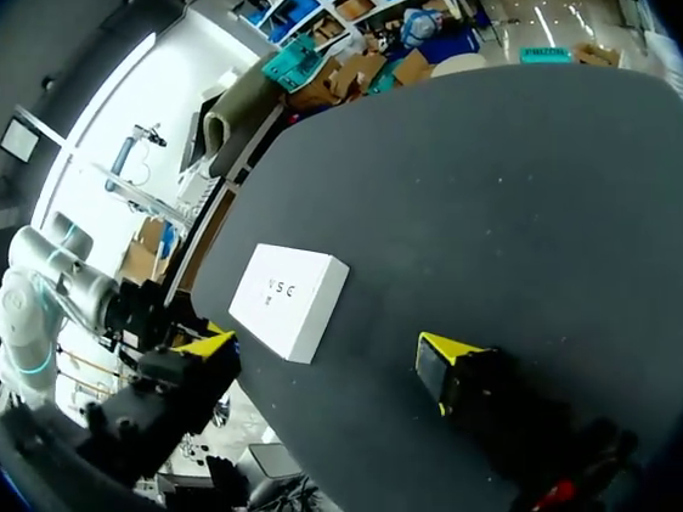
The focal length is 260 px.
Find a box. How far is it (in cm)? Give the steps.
Location: (287, 299)
Edges: (265, 345), (306, 251)
Apparent span = √((306 − 265)² + (345 − 251)²) = 103 px
Real span ≈ 14.8 cm
Depth = focal length × real span / apparent span = 260 × 14.8 / 103 = 37.4 cm
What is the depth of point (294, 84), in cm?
175.9
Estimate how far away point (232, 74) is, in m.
2.55
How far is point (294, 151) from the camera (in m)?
0.72
